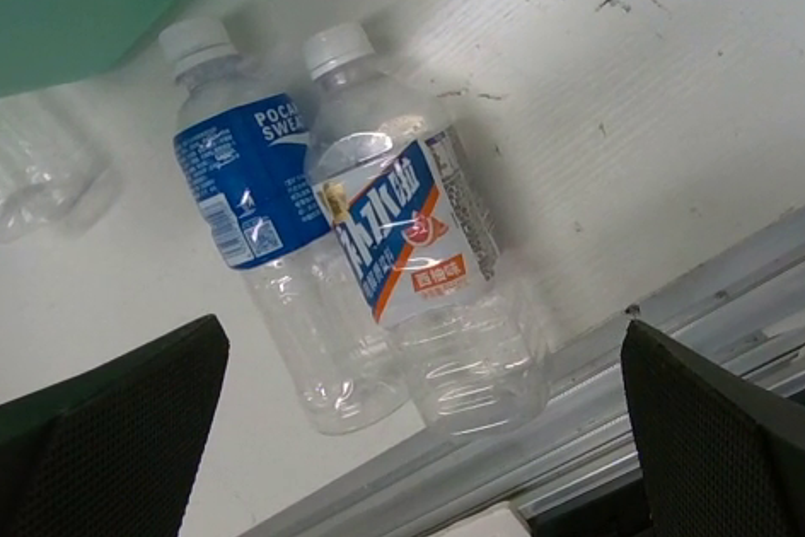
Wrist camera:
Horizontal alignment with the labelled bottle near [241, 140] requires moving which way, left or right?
Left.
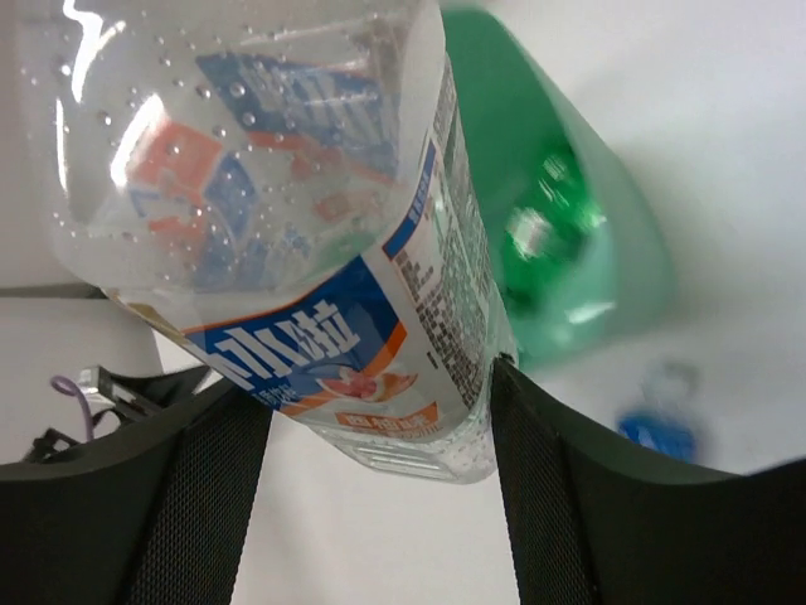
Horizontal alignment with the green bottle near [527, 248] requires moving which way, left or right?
Right.
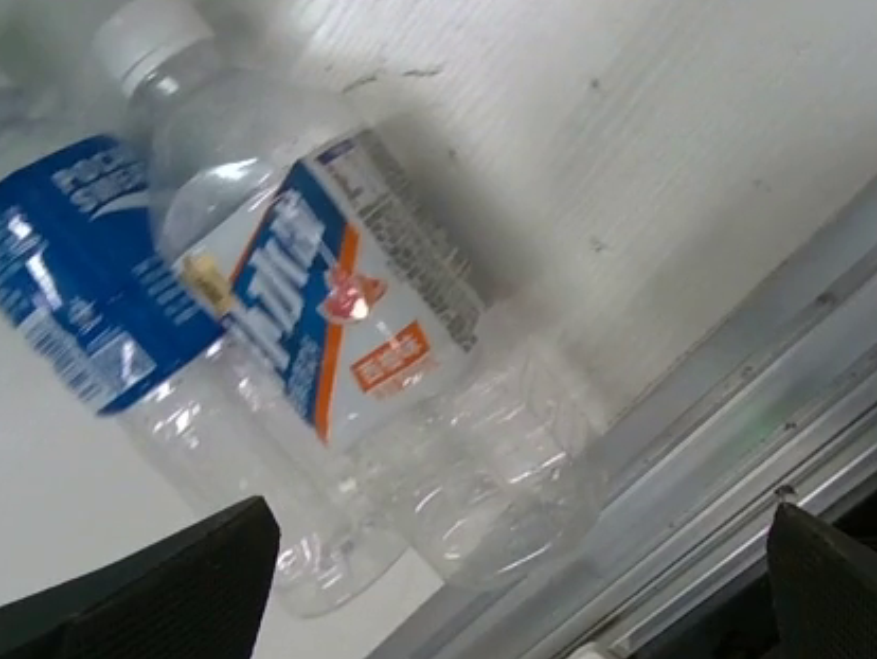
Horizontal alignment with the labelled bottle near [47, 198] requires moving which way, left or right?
Left.
